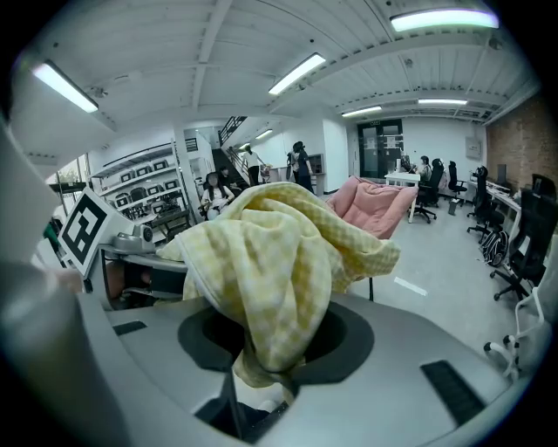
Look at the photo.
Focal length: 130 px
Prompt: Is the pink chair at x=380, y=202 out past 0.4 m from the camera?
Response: Yes

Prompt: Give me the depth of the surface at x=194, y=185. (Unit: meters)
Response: Maybe 2.72 m.

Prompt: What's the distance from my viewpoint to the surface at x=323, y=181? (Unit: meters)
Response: Roughly 3.91 m.

